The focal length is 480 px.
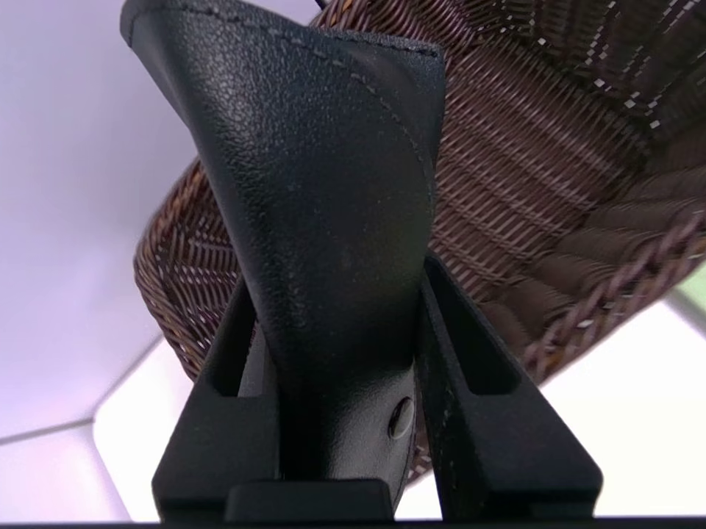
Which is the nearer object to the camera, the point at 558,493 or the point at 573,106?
the point at 558,493

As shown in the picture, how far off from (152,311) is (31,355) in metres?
0.121

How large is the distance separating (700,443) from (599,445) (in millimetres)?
46

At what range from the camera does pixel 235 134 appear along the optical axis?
0.066 meters

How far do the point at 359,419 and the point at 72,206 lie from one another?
0.219 m

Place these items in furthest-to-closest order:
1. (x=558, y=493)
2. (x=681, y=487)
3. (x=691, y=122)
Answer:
(x=681, y=487) > (x=691, y=122) > (x=558, y=493)

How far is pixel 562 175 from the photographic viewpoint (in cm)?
28.7

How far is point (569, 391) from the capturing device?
0.287 m

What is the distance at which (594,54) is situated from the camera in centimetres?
26.4

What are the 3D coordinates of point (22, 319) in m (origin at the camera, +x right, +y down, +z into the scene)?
(-0.212, 0.036, 0.282)

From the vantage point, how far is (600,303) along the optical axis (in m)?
0.196

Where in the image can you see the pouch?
(316, 146)

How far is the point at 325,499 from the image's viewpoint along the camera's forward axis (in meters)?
0.058

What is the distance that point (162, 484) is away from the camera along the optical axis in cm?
6.3

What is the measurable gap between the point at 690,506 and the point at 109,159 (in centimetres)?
35.1

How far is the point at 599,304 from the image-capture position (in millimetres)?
196

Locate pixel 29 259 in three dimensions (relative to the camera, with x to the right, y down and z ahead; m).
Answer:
(-0.183, -0.003, 0.251)

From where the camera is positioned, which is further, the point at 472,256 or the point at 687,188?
the point at 472,256
